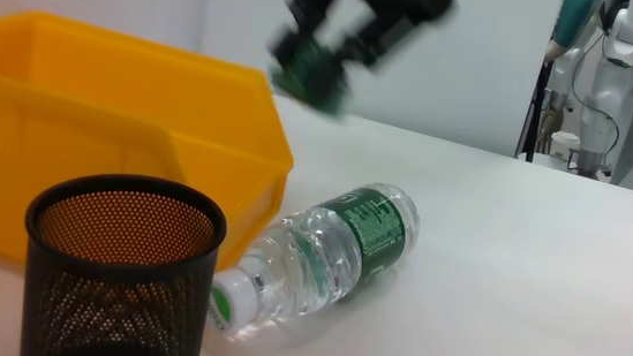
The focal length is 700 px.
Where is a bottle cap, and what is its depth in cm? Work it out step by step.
Location: (233, 298)
Endpoints: (229, 335), (239, 270)
Size in pixels = √((239 - 229)² + (335 - 270)²) = 66 px
Physical size ≈ 3.4 cm
Depth = focal length · physical size / size in pixels = 700 · 3.4 / 66 = 36.1 cm
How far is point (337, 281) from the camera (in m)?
0.427
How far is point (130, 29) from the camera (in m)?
0.690
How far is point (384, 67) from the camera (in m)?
0.816
